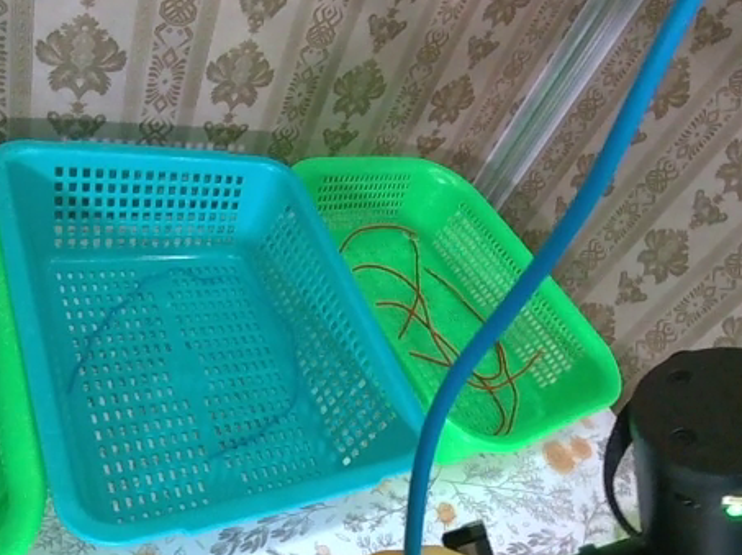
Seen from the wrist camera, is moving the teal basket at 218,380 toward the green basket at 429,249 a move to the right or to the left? right
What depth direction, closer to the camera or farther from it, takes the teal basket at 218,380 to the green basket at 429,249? farther
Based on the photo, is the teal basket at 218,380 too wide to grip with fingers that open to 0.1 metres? yes
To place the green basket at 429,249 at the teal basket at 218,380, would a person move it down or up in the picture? down
